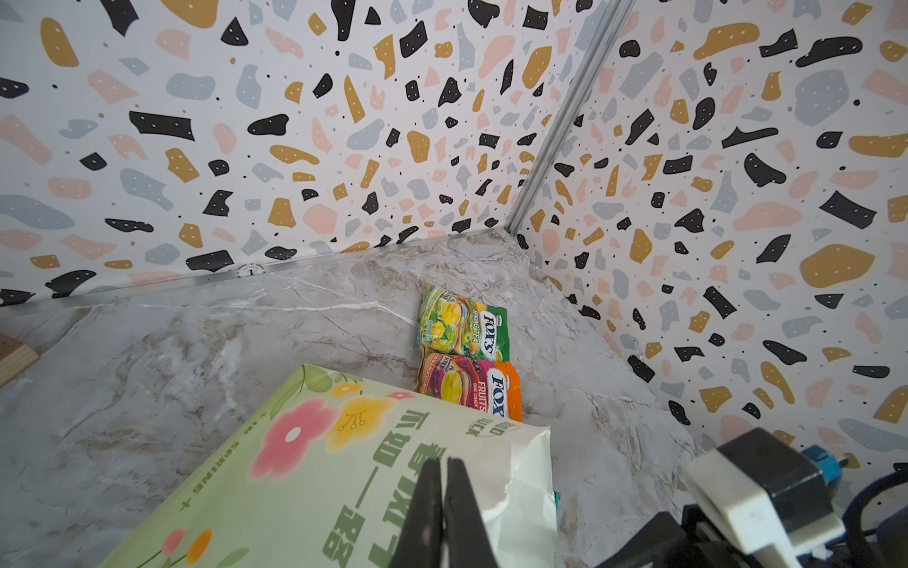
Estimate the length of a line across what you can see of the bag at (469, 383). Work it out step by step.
True size ~ 15.9 cm
Edges: (419, 375), (521, 393)
Size in the image = sqrt((521 - 419)**2 + (393 - 375)**2) = 104 px
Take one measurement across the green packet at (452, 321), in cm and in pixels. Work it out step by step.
True size ~ 16.2 cm
Edges: (419, 315), (508, 333)
Size in the image = sqrt((508 - 419)**2 + (333 - 315)**2) = 91 px
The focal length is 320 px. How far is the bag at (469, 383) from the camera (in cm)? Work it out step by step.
Depth = focal length * true size / size in the image = 320 * 15.9 / 104 = 48.9 cm
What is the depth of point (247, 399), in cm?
38.4
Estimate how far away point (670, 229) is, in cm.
58.4
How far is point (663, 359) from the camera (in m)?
0.636
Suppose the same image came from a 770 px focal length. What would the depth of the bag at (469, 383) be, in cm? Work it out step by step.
Depth = focal length * true size / size in the image = 770 * 15.9 / 104 = 117.7 cm
